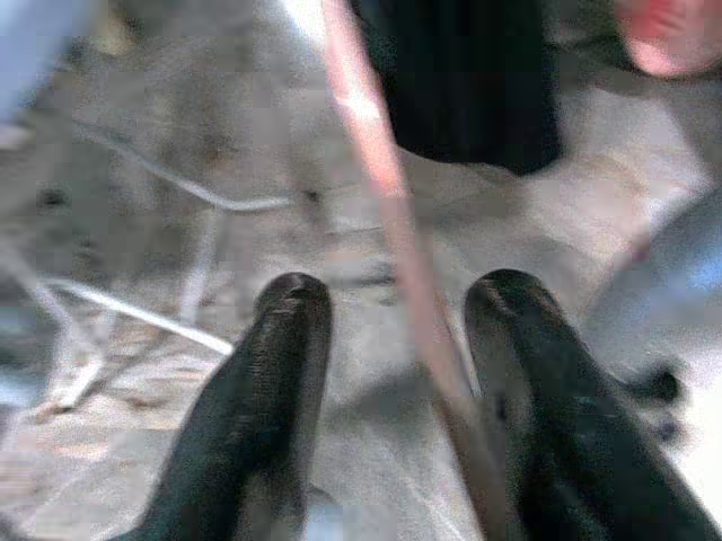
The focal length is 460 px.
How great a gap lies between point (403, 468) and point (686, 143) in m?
0.88

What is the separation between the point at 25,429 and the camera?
1.06m

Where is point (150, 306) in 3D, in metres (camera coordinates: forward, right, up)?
(1.132, -0.532, -0.090)

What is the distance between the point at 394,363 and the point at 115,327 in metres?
0.73

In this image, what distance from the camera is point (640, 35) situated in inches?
36.71

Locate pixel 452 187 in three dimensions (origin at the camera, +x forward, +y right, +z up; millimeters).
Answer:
(1071, 207, 193)

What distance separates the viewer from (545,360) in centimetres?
6.7

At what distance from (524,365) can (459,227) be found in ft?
3.15

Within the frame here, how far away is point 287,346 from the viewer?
0.07 meters

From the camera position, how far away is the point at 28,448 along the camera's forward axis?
102.9cm

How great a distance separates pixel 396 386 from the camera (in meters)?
0.87

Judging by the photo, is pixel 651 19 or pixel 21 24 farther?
pixel 651 19

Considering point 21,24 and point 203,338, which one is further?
point 203,338

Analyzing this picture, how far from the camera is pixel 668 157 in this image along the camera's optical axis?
95.2 centimetres

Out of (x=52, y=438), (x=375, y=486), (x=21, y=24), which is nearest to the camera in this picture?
(x=21, y=24)

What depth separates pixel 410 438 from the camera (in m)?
0.82

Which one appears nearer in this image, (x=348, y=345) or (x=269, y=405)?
(x=269, y=405)

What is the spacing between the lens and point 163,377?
101.8 centimetres

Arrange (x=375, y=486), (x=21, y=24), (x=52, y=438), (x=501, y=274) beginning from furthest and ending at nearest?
(x=52, y=438) → (x=375, y=486) → (x=21, y=24) → (x=501, y=274)

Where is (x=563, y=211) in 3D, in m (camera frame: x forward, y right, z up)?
(0.953, 0.416, 0.122)

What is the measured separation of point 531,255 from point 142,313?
2.497 feet

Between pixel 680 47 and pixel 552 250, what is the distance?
1.555 ft

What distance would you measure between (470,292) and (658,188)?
1021 millimetres
